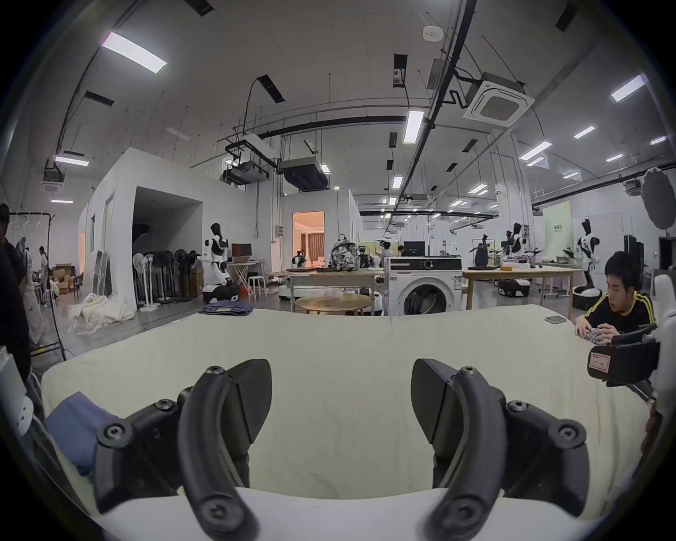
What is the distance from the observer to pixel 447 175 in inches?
317.71

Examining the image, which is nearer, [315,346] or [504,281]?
[315,346]

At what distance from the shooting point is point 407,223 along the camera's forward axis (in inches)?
322.08

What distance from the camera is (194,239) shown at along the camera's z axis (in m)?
4.193

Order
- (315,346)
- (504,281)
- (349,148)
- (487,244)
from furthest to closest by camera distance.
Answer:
(349,148) → (487,244) → (504,281) → (315,346)

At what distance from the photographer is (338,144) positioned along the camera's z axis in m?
6.756

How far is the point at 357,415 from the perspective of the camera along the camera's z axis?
327 mm

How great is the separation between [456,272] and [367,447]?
56.59 inches

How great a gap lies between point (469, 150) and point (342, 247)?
8.446m

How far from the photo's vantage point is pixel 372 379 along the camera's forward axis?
45.0 centimetres

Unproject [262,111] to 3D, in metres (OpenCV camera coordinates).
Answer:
(-2.231, -4.688, 4.365)

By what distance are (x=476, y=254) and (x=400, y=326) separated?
163.7cm

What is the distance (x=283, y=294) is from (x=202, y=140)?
6130 millimetres

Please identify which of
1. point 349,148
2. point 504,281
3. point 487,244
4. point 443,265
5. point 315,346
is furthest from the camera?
point 349,148

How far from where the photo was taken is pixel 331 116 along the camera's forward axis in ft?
15.253

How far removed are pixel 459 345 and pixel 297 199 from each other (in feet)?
22.592

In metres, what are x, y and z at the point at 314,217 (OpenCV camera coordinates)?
(-0.831, -1.865, 6.823)

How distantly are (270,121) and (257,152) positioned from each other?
53.15 inches

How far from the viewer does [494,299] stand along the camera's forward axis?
11.309ft

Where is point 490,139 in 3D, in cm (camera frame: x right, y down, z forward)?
(543.2, -468.3, 471.7)

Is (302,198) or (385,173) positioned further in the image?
(385,173)

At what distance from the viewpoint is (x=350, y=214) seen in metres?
6.891

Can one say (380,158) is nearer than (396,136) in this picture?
No
